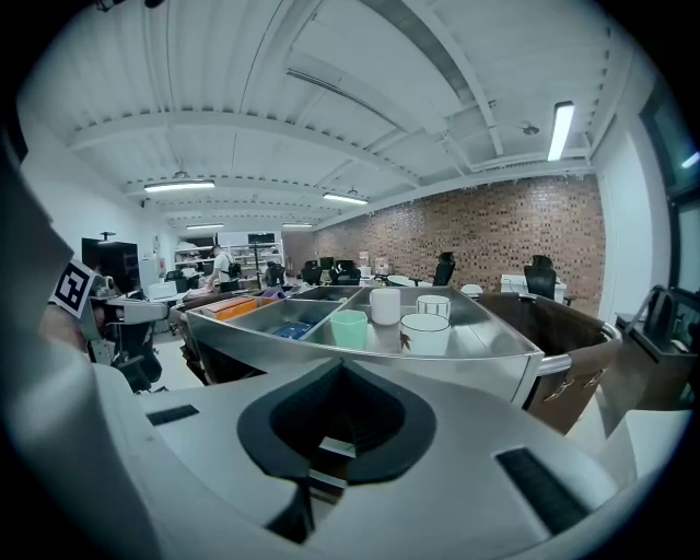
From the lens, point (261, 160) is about 217.1 centimeters away.
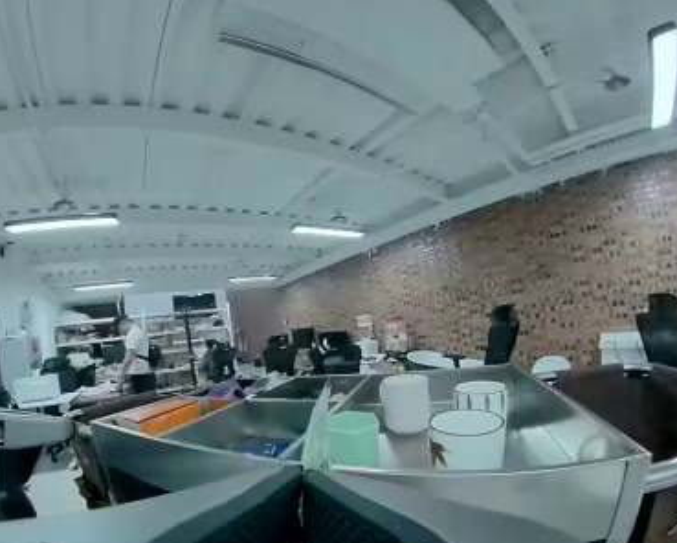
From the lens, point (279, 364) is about 325.7 centimeters away.
